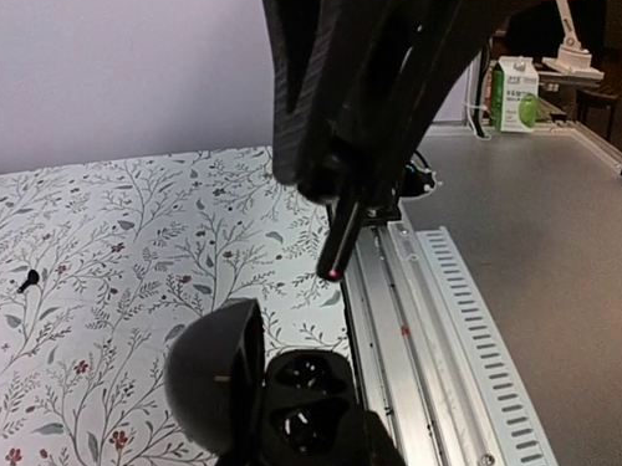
Q: Which is nearer to the camera, would you say: the spot at pixel column 457, row 4 or the spot at pixel column 161, row 123?
A: spot at pixel column 457, row 4
Q: depth of the spot at pixel column 505, row 4
I need it in cm. Digits only.
A: 8.0
Q: Is the spot at pixel column 134, row 332 located more distant from the camera compared to the spot at pixel column 223, row 0? Yes or no?
A: no
Q: How far is the spot at pixel column 72, row 357 from where the picture was taken? I need it in cm. Digits only.
A: 33.9
Q: For this image, determine the depth of the spot at pixel column 433, row 398. I need it in cm. Digits only.
A: 30.2
Q: The spot at pixel column 457, row 4 is how far from the spot at pixel column 223, row 0? I need it in cm. Digits only.
A: 64.4
